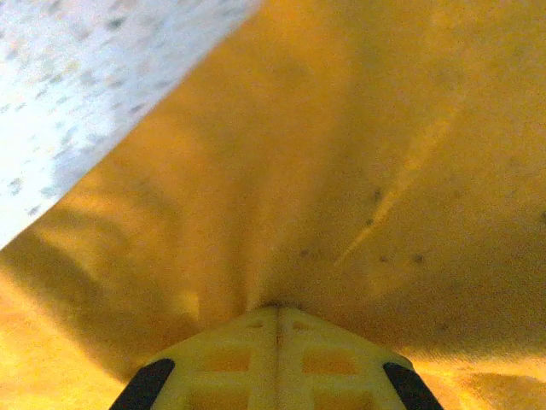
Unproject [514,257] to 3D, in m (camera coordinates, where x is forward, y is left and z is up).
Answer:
(0.084, -0.062, -0.014)

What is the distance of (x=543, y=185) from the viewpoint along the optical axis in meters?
0.08

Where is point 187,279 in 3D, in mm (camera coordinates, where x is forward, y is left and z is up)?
(95, 24, -21)

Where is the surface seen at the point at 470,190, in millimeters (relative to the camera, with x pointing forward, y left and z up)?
(84, -50, 4)

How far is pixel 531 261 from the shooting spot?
8.4 cm

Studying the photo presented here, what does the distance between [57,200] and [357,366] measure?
0.09 metres

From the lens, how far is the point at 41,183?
0.10 meters

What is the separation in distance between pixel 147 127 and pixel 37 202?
0.04 m

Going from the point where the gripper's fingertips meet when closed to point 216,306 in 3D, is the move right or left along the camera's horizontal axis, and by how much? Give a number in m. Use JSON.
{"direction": "left", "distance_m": 0.017}

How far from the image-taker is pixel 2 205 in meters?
0.10

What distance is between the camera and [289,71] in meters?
0.08

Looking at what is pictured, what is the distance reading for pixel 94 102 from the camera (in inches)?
3.49

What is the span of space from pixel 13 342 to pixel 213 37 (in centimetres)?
10.6

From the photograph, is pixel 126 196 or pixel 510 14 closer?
pixel 510 14

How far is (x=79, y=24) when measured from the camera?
0.280 ft

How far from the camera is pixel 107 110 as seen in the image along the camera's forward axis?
8.9 cm

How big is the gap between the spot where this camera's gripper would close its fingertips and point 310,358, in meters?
0.03

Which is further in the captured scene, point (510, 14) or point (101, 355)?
point (101, 355)

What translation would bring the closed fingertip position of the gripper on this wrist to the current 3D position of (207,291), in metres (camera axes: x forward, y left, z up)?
(0.001, 0.020, 0.010)

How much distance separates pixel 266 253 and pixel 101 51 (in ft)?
0.22

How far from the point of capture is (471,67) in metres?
0.08

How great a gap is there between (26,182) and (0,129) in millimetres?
16

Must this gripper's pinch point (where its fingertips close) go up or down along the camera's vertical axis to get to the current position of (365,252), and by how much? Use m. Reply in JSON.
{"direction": "up", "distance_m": 0.021}

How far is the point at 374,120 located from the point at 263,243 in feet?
0.14
